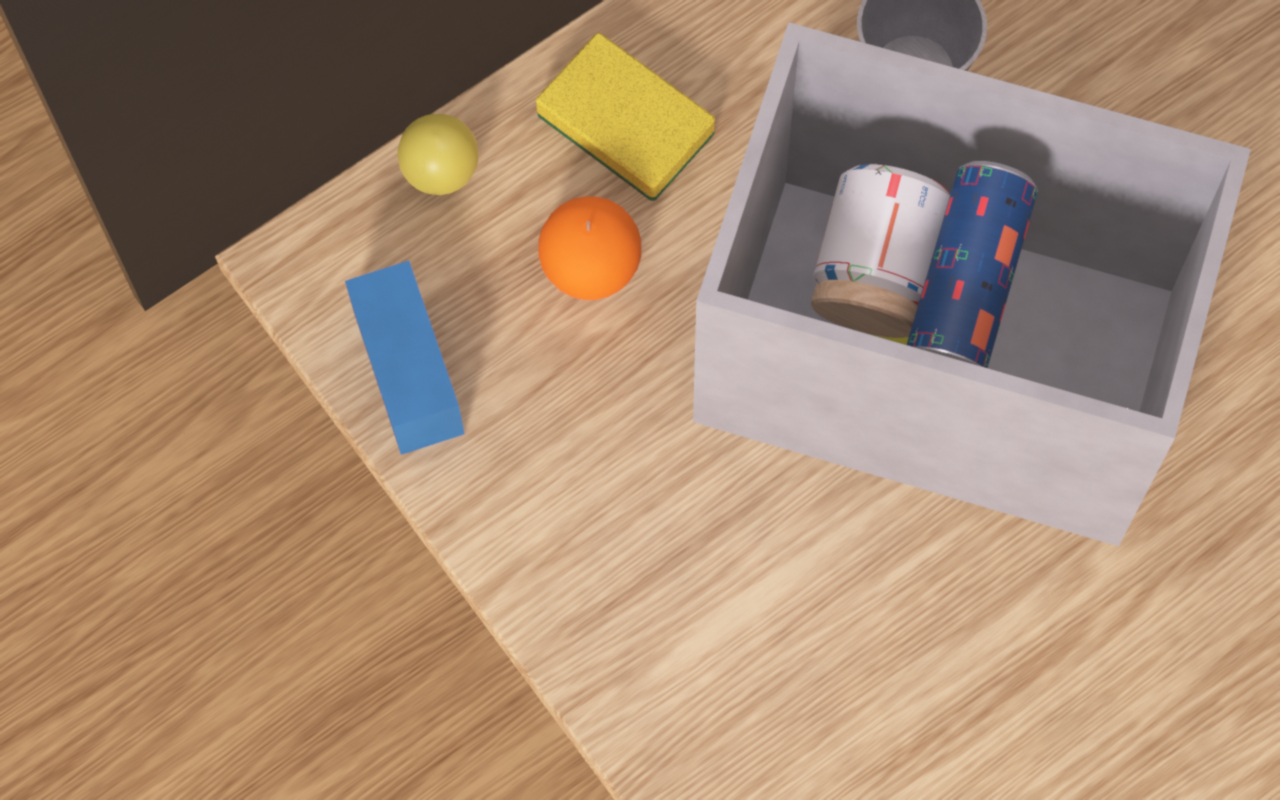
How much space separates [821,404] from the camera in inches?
70.71

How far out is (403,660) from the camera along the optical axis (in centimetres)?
255.0

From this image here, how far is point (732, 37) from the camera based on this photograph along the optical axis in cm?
200.5

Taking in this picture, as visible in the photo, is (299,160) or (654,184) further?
(299,160)

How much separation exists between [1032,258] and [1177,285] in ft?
0.354

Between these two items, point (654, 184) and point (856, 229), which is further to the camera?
point (654, 184)

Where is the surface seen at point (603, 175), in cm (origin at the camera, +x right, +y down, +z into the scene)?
(-2.6, -15.9, 196.9)

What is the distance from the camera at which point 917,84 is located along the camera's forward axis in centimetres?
176.5

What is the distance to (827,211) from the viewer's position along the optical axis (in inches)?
76.94

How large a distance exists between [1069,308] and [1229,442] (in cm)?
14.3

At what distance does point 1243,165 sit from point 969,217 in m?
0.172

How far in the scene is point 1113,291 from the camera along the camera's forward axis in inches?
76.04

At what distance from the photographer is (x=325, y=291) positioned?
1.940 m

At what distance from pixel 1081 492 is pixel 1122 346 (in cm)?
16.1

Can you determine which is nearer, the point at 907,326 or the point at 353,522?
the point at 907,326

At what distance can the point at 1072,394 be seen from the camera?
5.494ft

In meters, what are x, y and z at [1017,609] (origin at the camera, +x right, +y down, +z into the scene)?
(0.253, 0.140, 1.857)
